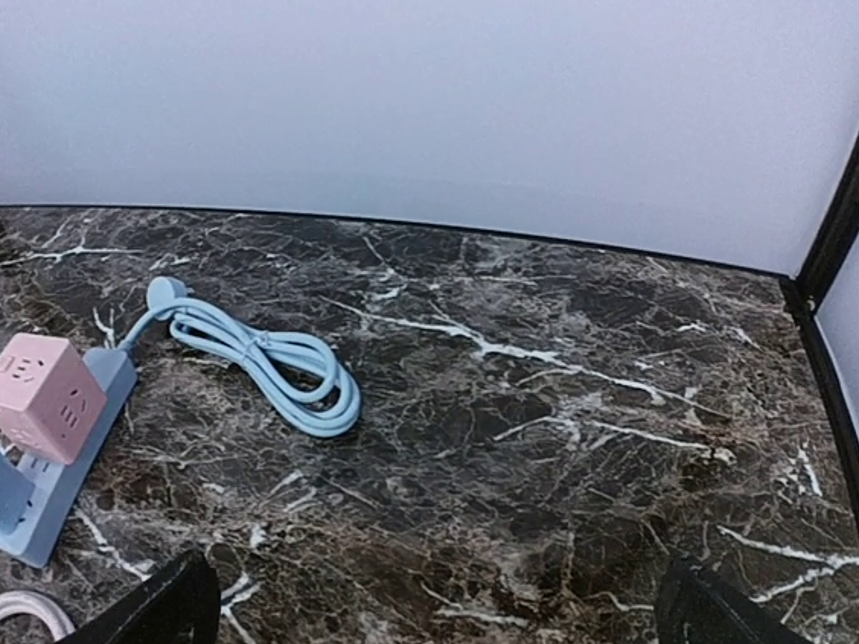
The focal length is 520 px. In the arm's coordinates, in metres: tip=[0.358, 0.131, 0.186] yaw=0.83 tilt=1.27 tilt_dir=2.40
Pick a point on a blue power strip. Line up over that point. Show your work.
Blue power strip: at (23, 503)
Going straight down, the gripper lands: below the picture
Error right in the picture: about -0.264 m
Error up in the picture: about 0.069 m
Picture right, in the arm's axes = (cos(yaw), sin(yaw)) = (cos(0.83), sin(0.83)) = (0.675, 0.738)
Picture up, in the arm's axes = (-sin(yaw), cos(yaw)) = (-0.738, 0.675)
Move = error right * picture right + error up * picture up = -0.264 * (0.675, 0.738) + 0.069 * (-0.738, 0.675) = (-0.229, -0.148) m
New position = tip + move = (0.358, 0.131) + (-0.229, -0.148) = (0.129, -0.017) m
Length of the move = sqrt((-0.229)^2 + (-0.148)^2) = 0.273 m
Already lined up (within 0.02 m)? 0.273 >= 0.02, so no
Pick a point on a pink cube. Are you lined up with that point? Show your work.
Pink cube: at (41, 393)
Going straight down, the gripper lands: below the picture
Error right in the picture: about -0.236 m
Error up in the picture: about 0.119 m
Picture right, in the arm's axes = (cos(yaw), sin(yaw)) = (cos(0.83), sin(0.83)) = (0.675, 0.738)
Picture up, in the arm's axes = (-sin(yaw), cos(yaw)) = (-0.738, 0.675)
Move = error right * picture right + error up * picture up = -0.236 * (0.675, 0.738) + 0.119 * (-0.738, 0.675) = (-0.247, -0.094) m
New position = tip + move = (0.358, 0.131) + (-0.247, -0.094) = (0.111, 0.037) m
Length of the move = sqrt((-0.247)^2 + (-0.094)^2) = 0.264 m
Lined up (within 0.02 m)? 0.264 >= 0.02, so no
